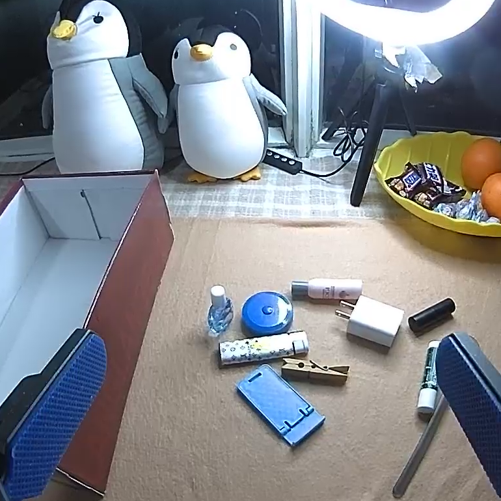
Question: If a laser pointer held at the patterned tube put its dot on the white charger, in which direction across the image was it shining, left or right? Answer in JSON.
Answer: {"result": "right"}

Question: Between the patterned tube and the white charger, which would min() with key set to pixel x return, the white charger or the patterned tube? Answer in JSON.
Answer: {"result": "the patterned tube"}

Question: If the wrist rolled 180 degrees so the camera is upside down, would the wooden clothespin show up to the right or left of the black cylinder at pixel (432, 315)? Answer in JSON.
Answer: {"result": "right"}

